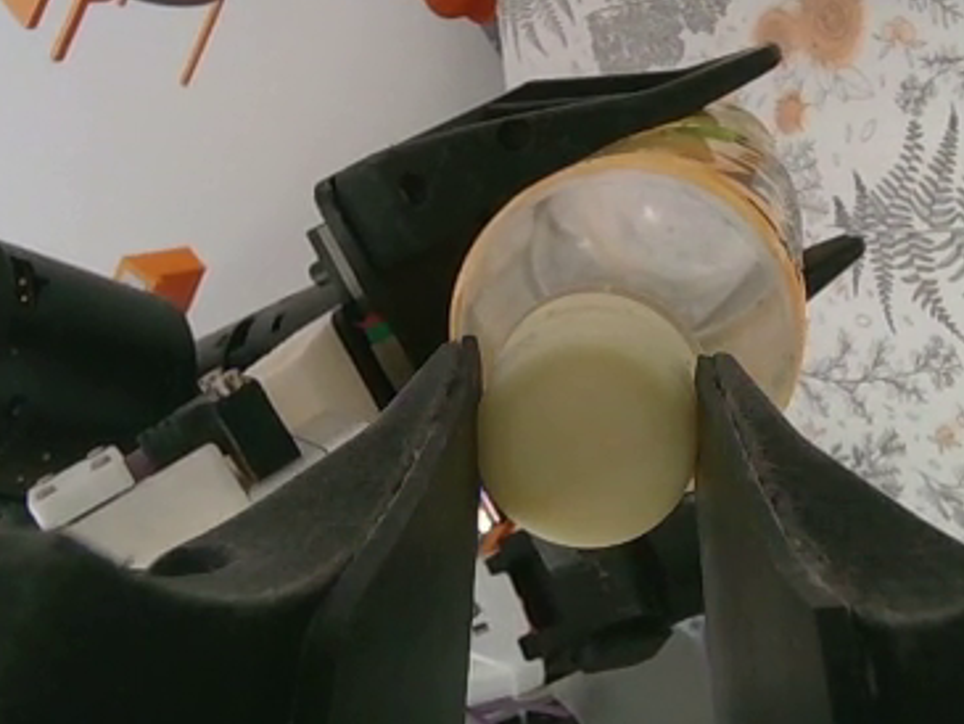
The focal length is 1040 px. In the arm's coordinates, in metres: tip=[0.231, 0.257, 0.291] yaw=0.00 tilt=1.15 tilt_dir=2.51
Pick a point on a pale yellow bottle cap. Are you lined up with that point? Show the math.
Pale yellow bottle cap: pixel (590, 421)
Spot straight below the gripper: (766, 327)
Gap right in the picture ≈ 0.012 m, after correcting for the viewing angle (in raw pixels, the point is left of the landing spot)
Gap up in the picture ≈ -0.001 m
Picture right, in the arm's axes = (cos(yaw), sin(yaw)) = (cos(0.00), sin(0.00)) = (1.000, 0.000)
Picture up, in the arm's axes = (-sin(yaw), cos(yaw)) = (0.000, 1.000)
Move = gap right × picture right + gap up × picture up = 0.012 × (1.000, 0.000) + (-0.001) × (0.000, 1.000) = (0.012, -0.001) m
Goal = tip + move = (0.231, 0.257) + (0.012, -0.001) = (0.243, 0.256) m
Distance to move = √(0.012² + (-0.001)²) = 0.012 m
Lined up (within 0.02 m)? 0.012 < 0.02, so yes
